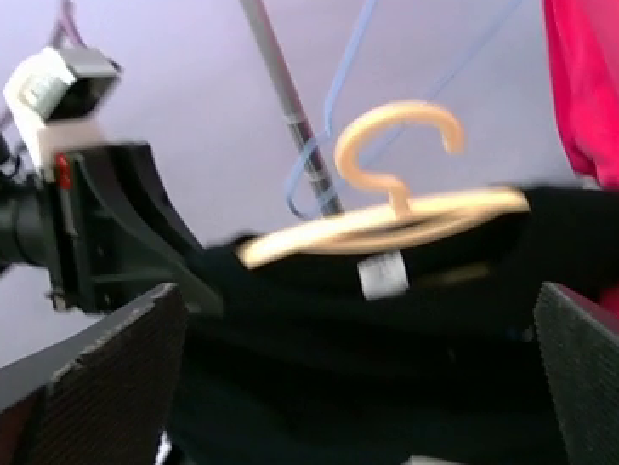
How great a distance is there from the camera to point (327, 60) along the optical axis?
80.7 cm

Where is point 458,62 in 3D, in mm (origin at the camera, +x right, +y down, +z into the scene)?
(196, -224, 859)

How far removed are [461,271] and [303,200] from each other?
464mm

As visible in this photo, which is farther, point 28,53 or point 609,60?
point 28,53

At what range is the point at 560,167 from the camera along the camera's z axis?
96.5 centimetres

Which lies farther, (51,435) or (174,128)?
(174,128)

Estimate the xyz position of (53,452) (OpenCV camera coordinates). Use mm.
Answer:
(-34, 29, 93)

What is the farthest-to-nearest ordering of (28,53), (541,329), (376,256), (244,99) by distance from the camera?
(244,99) → (28,53) → (376,256) → (541,329)

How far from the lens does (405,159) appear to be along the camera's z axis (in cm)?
88.9

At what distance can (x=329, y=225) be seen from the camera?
1.273 feet

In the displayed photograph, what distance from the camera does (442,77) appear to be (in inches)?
33.83

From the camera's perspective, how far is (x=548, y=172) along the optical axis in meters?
0.962

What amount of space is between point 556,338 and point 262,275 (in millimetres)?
280

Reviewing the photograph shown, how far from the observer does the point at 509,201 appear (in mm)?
386

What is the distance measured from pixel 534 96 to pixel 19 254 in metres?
0.722

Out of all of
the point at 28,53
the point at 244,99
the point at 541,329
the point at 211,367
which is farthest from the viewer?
the point at 244,99

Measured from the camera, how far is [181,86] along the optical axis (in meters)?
0.771

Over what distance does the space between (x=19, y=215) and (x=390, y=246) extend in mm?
229

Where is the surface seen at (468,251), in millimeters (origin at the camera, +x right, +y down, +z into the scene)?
(99, 12, 407)

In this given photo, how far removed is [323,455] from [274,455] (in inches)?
1.45

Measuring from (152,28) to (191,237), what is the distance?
40.2 cm

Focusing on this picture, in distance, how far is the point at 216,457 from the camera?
49.4 centimetres

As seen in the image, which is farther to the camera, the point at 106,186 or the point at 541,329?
the point at 106,186
